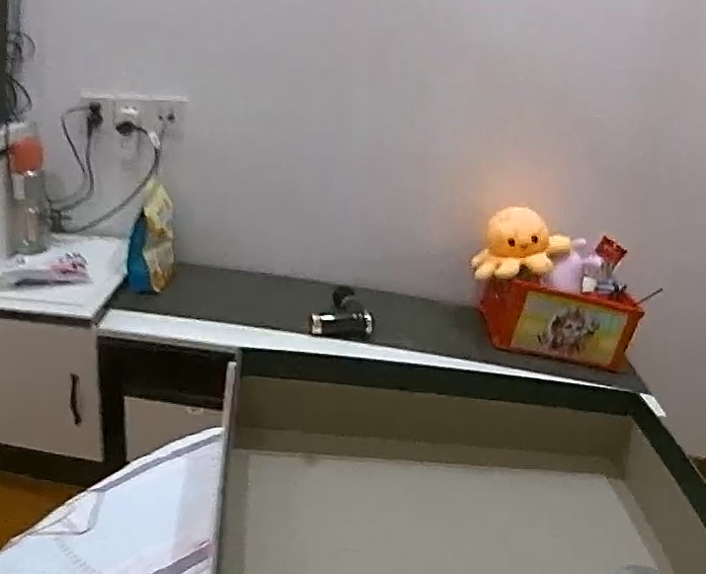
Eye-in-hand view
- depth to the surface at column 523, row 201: 138.6 cm
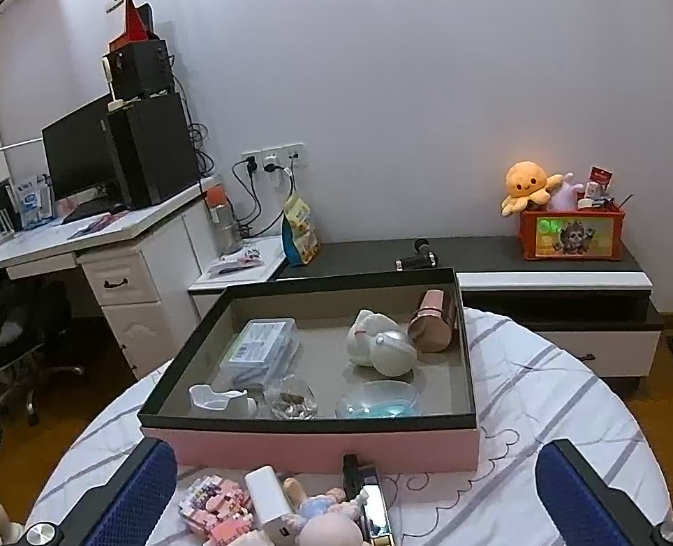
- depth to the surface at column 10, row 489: 117.9 cm
